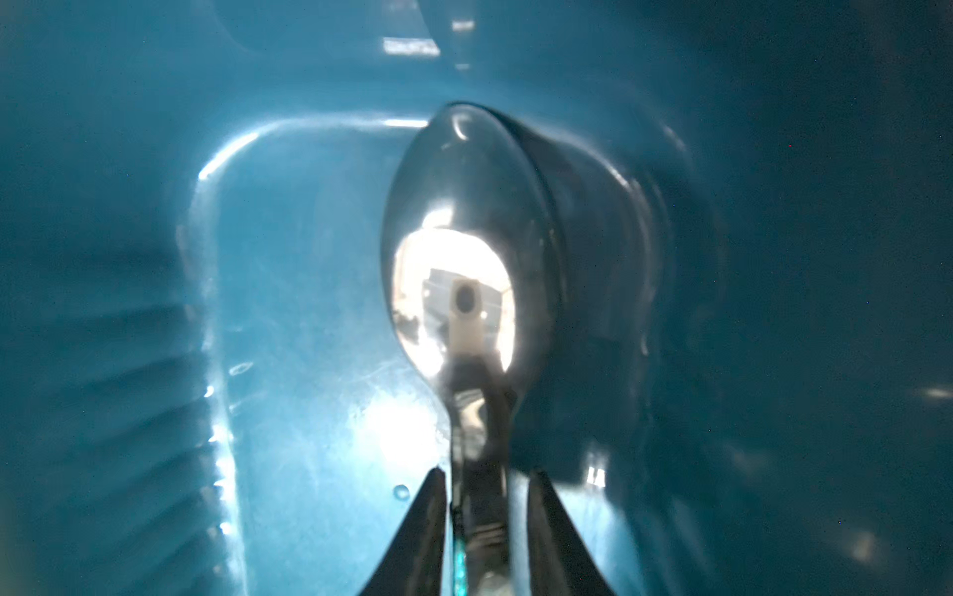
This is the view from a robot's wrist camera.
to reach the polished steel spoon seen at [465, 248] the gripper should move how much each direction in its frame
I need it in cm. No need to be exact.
Left 0 centimeters, up 6 centimeters, forward 1 centimeter.

